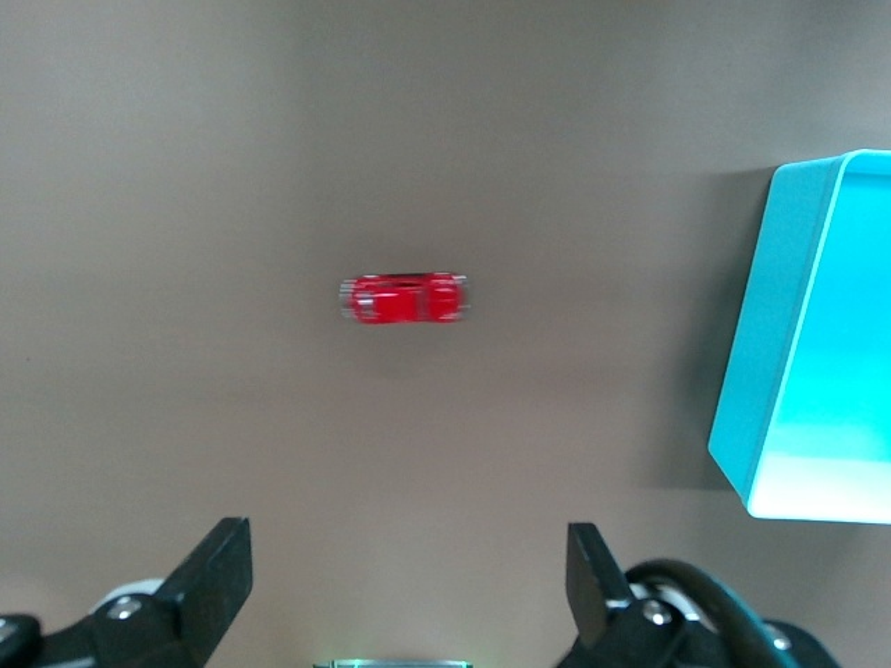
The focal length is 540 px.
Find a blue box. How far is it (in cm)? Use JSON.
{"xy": [799, 441], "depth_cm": 57.9}
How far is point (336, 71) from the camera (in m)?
0.461
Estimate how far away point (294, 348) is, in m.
0.535
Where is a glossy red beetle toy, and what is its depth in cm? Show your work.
Pixel: (391, 298)
Endpoints: (403, 275), (404, 322)
Size in pixels = √((404 - 403)² + (322 - 275)²) = 47 px
Real size ≈ 4.4 cm
Depth = focal length × real size / size in pixels = 540 × 4.4 / 47 = 50.6 cm
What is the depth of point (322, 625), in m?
0.639
